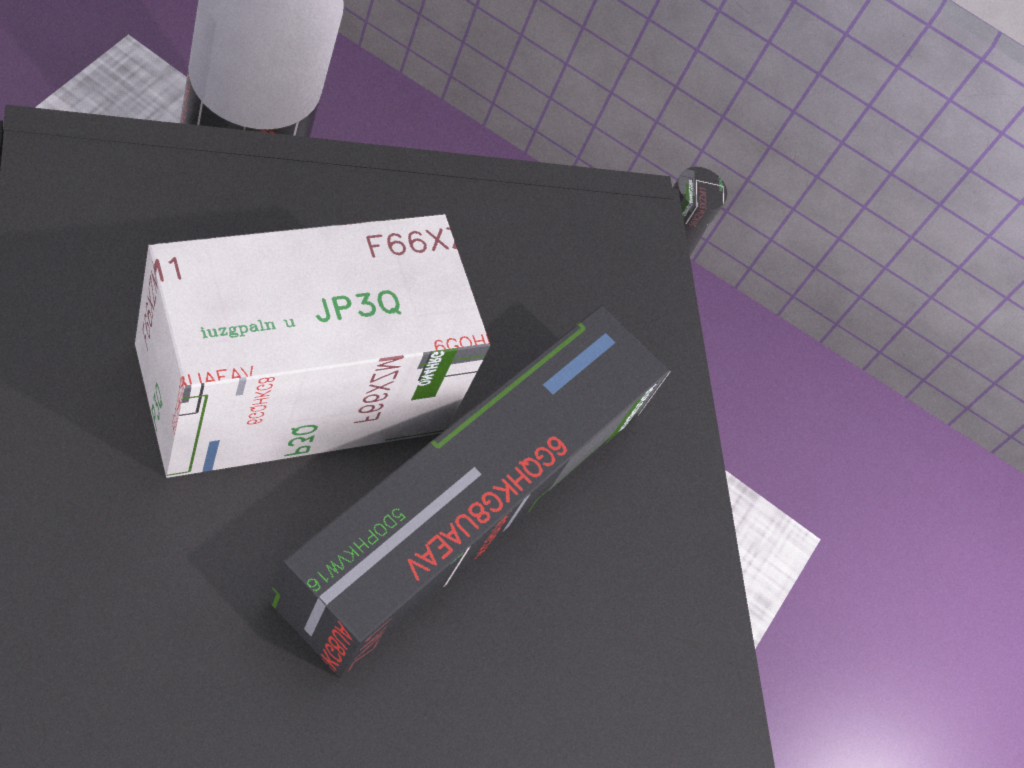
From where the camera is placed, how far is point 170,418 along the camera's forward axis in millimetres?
593

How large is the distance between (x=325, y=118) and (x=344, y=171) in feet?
1.669

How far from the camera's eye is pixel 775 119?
1.292m

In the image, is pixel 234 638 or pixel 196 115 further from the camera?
pixel 196 115

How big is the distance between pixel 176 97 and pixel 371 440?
0.617m

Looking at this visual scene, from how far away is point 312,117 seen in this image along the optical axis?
3.356 ft

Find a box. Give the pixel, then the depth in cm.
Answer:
(463, 490), 60.8 cm

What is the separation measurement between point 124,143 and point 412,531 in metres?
0.238

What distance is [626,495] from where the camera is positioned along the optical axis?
67.7 cm

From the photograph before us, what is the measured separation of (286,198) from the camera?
2.312ft

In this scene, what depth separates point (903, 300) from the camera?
136.6cm

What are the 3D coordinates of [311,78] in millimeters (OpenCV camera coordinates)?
(-127, -193, 971)

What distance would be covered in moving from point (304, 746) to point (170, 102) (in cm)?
71.5

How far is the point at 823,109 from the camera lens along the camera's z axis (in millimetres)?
1260

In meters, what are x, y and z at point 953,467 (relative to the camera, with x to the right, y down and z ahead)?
(0.349, 0.066, 1.216)

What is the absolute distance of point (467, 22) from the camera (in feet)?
4.552

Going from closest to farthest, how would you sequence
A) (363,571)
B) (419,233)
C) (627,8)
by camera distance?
(363,571)
(419,233)
(627,8)
